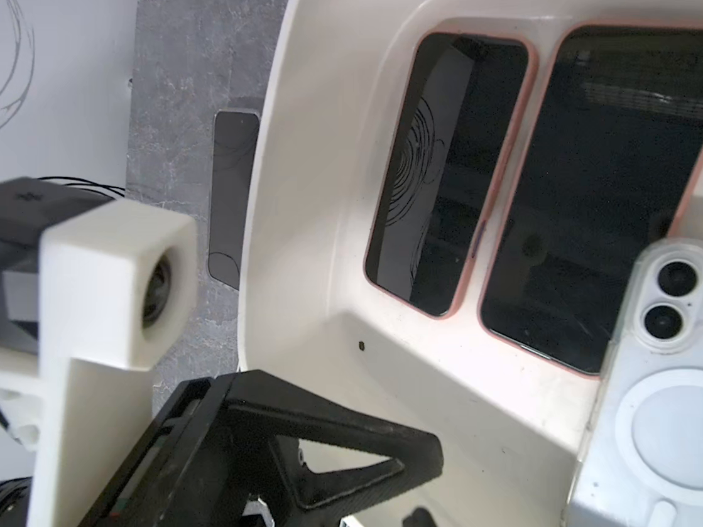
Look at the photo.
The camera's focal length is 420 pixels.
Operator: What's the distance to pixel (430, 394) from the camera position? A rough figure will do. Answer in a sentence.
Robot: From the viewpoint of this photo, pixel (430, 394) is 27 centimetres away.
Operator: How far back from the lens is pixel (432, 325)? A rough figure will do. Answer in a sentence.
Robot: Looking through the camera, pixel (432, 325) is about 27 centimetres away.
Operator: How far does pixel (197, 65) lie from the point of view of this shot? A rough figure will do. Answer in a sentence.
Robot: Pixel (197, 65) appears at a camera distance of 44 centimetres.
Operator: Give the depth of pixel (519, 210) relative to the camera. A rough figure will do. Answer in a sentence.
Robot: The depth of pixel (519, 210) is 22 centimetres.
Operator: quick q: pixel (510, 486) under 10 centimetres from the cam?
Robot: no
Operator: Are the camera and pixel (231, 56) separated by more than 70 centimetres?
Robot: no
